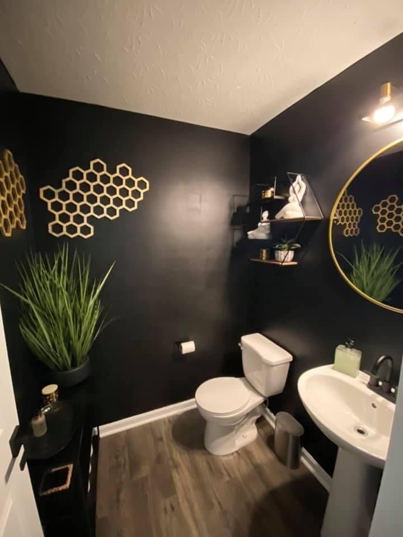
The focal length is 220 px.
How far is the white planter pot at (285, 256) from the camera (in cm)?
152.5
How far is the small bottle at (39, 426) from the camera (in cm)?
101.3
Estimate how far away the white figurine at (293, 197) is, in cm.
143.6
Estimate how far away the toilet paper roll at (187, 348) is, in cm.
185.8
